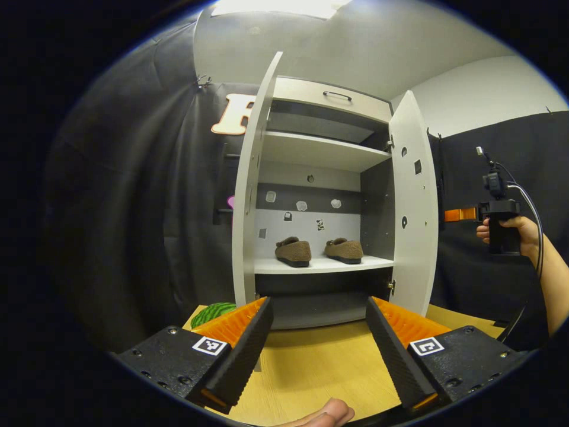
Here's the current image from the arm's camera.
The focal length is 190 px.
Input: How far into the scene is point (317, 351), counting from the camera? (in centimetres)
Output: 46.6 centimetres.
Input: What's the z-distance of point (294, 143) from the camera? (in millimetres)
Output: 592 millimetres.
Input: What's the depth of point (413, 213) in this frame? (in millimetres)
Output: 426 millimetres.
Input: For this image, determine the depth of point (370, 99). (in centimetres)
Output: 57.1 centimetres.
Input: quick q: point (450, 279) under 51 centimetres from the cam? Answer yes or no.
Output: No.
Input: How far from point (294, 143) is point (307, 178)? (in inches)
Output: 8.8 inches.
